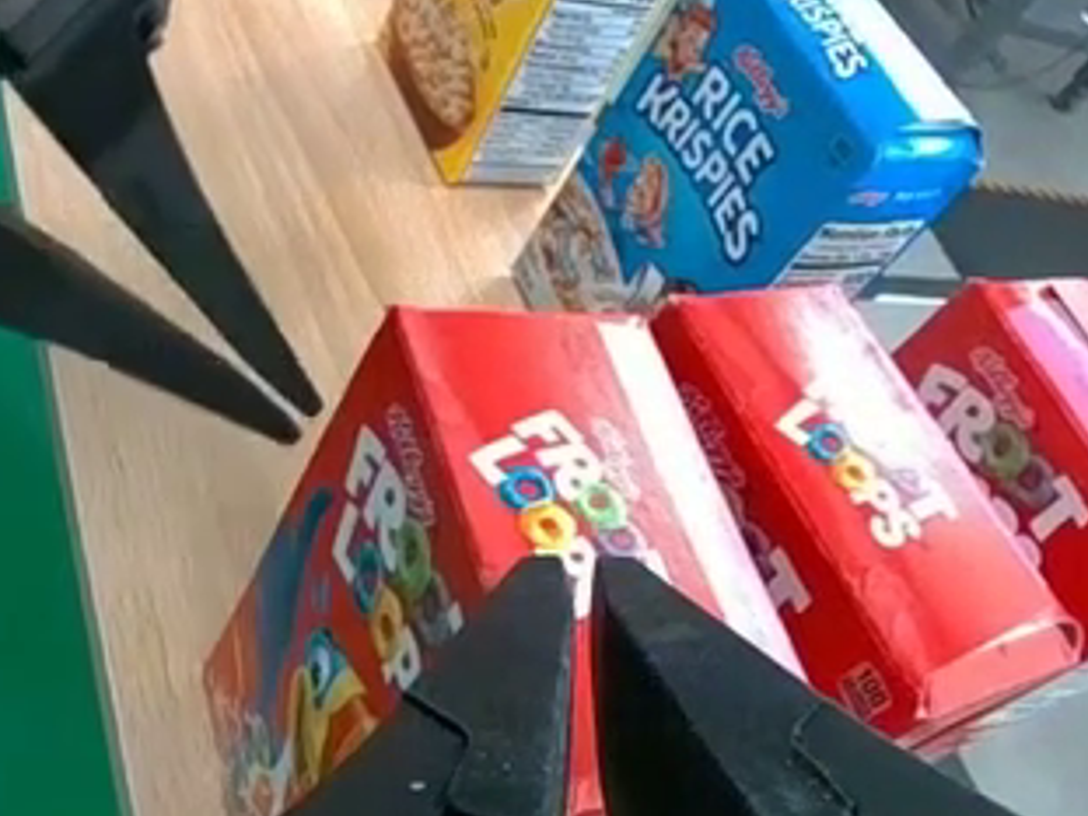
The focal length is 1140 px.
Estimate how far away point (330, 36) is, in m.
0.388
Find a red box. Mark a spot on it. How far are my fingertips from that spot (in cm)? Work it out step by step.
Where the fingertips would meet: at (600, 618), depth: about 10.9 cm
Red box: at (925, 618), depth: about 15.7 cm
Ahead = object depth - fingertip depth = 15.7 - 10.9 = 4.8 cm
Right of the fingertips: about 4.9 cm
Down from the fingertips: about 0.8 cm
Total distance = sqrt(ahead^2 + right^2 + down^2) = sqrt(4.8^2 + 4.9^2 + 0.8^2) = 6.9 cm
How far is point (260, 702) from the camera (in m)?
0.204
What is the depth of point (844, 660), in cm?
16.1
